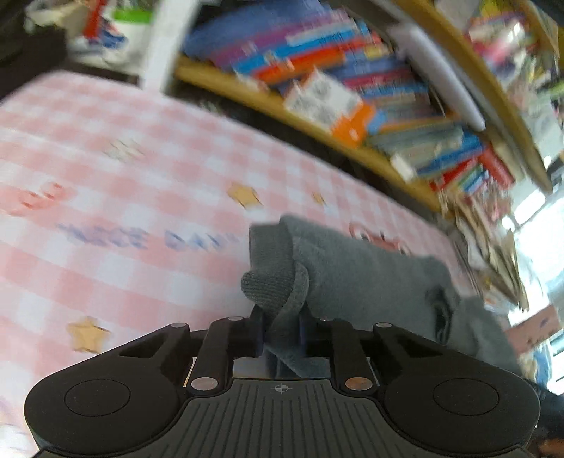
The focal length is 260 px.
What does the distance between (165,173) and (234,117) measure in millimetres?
239

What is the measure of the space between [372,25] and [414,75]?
0.389 ft

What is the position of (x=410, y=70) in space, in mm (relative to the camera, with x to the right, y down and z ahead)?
(227, -307, 354)

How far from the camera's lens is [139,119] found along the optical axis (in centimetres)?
26.2

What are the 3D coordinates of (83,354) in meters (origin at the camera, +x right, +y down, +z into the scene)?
(-0.124, 0.069, 0.117)

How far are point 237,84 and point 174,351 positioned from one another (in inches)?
15.78

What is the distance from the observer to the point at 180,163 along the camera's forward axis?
25.4 centimetres

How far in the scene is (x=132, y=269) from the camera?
168 millimetres

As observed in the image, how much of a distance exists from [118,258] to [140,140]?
5.97 inches

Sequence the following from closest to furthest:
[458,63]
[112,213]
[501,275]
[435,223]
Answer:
[112,213]
[458,63]
[501,275]
[435,223]

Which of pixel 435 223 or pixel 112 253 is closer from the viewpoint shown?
pixel 112 253

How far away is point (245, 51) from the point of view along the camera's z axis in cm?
34.3

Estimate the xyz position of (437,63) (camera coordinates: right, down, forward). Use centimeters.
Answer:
(22.4, -26.0, 26.7)

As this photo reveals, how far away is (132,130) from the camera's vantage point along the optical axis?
0.246m

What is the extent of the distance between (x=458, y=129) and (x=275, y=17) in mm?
429

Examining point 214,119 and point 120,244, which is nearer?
point 120,244

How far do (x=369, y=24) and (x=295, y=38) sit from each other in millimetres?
129

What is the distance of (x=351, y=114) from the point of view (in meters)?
0.382

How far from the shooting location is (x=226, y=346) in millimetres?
79

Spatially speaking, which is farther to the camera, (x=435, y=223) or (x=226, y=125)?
(x=435, y=223)

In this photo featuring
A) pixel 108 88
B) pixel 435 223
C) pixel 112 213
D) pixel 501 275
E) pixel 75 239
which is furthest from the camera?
pixel 435 223

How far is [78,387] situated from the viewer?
4.5 centimetres

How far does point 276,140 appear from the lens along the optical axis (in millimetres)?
382
